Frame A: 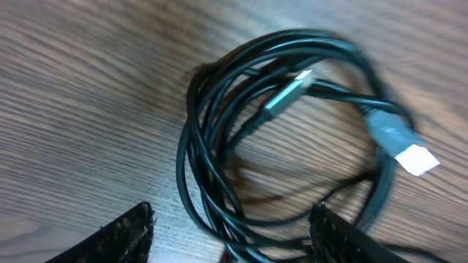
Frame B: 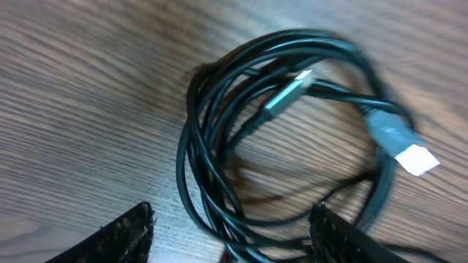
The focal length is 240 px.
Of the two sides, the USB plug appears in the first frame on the right.
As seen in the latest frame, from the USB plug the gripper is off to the left.
